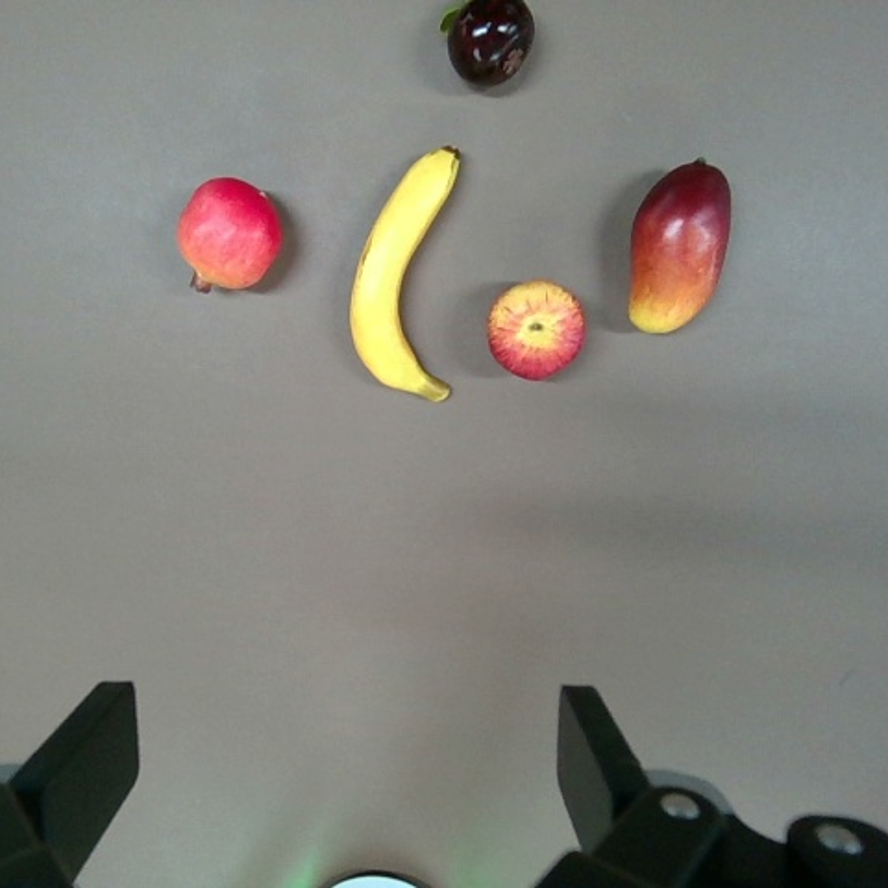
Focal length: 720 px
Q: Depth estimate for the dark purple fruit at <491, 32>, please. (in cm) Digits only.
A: 49.2
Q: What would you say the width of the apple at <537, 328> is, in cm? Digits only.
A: 6.9
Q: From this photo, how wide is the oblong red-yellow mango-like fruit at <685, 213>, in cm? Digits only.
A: 6.4
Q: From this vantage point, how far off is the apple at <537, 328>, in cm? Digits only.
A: 51.2
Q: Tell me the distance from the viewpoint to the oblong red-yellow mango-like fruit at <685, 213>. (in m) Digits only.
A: 0.496
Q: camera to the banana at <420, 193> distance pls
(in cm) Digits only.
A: 52.9
